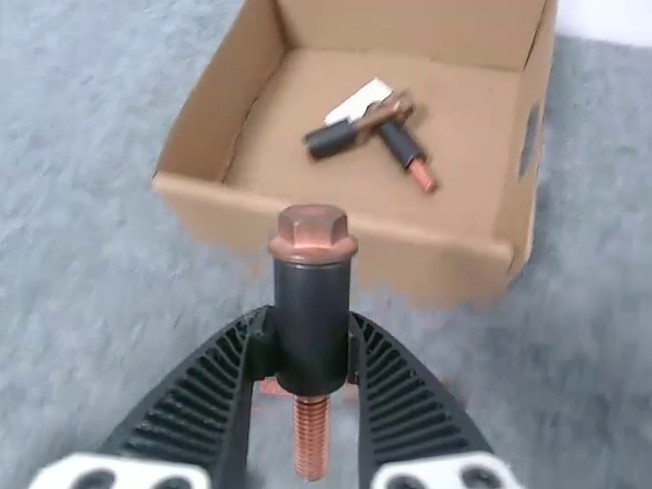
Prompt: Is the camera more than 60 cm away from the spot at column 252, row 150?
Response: no

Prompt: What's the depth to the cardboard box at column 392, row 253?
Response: The depth of the cardboard box at column 392, row 253 is 22.9 cm.

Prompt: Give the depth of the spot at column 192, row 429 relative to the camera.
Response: The spot at column 192, row 429 appears at a camera distance of 8.5 cm.

